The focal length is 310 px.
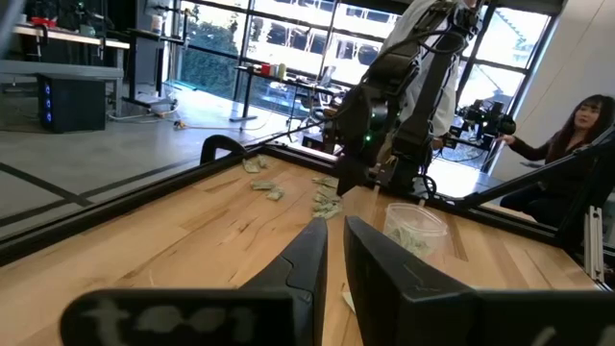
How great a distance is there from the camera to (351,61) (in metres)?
3.80

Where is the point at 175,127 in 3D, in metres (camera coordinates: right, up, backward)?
(-1.712, 0.627, -3.947)

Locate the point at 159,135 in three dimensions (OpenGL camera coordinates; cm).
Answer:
(-173.1, 47.6, -355.3)

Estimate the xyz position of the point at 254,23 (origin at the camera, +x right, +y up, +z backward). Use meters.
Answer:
(-0.708, 1.943, -3.931)

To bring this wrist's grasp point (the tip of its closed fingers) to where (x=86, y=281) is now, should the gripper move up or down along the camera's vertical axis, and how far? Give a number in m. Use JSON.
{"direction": "down", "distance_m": 0.084}

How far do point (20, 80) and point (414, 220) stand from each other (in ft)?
13.63

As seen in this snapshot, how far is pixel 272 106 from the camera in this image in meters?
4.10

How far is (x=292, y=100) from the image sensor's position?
3.98 m

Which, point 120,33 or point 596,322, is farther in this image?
point 120,33

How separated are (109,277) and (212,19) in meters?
4.44

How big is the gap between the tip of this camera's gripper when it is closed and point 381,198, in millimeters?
620

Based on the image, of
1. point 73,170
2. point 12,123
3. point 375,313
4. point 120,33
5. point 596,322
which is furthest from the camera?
point 120,33

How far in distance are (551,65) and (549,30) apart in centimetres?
37.9

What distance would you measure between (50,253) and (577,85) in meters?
4.32

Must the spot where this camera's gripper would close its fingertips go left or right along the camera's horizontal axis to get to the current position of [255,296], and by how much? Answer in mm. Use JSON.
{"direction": "left", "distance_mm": 16}

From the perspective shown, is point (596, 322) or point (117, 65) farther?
point (117, 65)

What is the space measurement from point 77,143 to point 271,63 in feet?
7.25

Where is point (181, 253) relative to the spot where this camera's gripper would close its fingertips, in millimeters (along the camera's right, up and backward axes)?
(-167, -74, -268)

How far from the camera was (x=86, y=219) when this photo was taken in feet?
1.24

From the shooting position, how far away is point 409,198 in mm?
734

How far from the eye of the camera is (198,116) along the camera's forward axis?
4108mm

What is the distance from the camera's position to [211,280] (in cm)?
34.5

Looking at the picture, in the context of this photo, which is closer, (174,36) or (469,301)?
(469,301)

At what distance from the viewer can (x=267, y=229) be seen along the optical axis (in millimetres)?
474

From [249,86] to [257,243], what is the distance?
3.84 meters

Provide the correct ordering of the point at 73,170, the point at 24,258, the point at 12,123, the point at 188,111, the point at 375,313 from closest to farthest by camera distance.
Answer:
the point at 375,313
the point at 24,258
the point at 73,170
the point at 12,123
the point at 188,111

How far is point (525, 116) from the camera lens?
340.8cm
